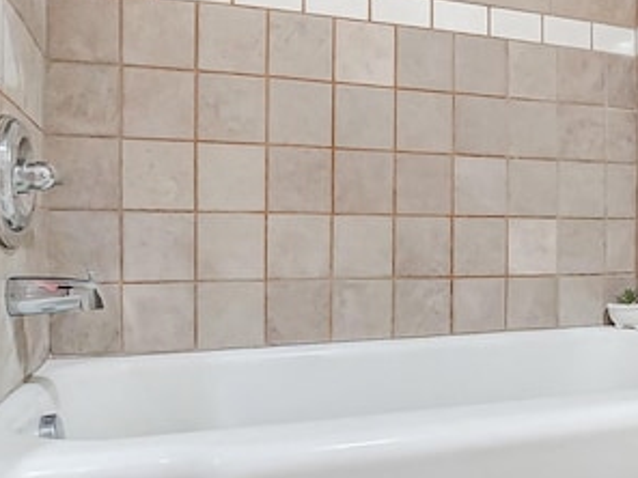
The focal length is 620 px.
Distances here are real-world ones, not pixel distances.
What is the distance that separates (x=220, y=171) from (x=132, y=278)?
0.33 m

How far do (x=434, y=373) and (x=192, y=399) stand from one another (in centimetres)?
60

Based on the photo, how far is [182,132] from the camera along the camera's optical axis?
5.12 feet

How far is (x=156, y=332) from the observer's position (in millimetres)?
1551

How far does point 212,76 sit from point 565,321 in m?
1.20

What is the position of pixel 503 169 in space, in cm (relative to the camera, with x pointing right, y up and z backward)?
(54, 20, -174)

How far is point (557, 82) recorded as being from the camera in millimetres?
1790

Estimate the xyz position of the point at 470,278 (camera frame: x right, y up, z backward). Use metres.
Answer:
(0.44, -0.11, -1.71)

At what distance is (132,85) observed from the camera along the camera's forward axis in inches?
60.8

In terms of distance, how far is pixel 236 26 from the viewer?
5.21 ft

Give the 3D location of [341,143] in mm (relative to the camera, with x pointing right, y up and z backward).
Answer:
(68, 249, -1636)

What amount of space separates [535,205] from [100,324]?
1.20 metres

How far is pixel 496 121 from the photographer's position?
1736 millimetres

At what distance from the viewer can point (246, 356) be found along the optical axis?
1508 mm

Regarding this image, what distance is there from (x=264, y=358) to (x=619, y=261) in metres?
1.13

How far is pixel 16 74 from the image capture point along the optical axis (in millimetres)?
1246

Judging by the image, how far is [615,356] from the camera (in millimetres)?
1677

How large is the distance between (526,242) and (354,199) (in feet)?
1.75
